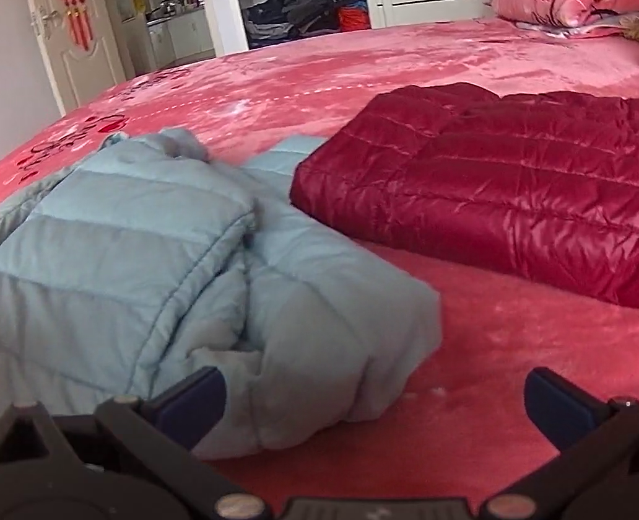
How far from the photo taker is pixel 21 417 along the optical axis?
0.242 feet

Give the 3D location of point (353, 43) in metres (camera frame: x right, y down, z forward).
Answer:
(0.075, -0.559, 1.114)

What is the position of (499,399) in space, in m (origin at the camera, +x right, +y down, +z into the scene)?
(0.083, 0.066, 0.200)

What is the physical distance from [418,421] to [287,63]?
38.14 inches

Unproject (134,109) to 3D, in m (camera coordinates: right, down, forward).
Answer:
(-0.424, -0.335, 0.956)

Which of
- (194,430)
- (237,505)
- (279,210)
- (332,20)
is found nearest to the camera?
(237,505)

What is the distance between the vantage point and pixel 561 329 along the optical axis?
22.7 cm

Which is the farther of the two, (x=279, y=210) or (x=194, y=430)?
(x=279, y=210)

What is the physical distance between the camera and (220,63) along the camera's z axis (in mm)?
1308

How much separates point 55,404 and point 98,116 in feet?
3.466

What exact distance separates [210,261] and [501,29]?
3.810ft

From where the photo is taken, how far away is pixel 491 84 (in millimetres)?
581

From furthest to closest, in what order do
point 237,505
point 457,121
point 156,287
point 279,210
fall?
1. point 457,121
2. point 279,210
3. point 156,287
4. point 237,505

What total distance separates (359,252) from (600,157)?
0.570 ft

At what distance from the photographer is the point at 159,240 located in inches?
9.57

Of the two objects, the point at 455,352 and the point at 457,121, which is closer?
the point at 455,352

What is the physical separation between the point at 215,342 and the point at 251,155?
359 millimetres

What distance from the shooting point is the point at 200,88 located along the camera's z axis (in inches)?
38.94

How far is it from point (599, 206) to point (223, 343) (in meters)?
0.210

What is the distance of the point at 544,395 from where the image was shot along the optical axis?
0.348 feet

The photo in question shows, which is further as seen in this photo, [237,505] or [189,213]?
[189,213]

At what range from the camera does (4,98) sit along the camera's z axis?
184.9cm

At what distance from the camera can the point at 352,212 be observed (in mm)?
331
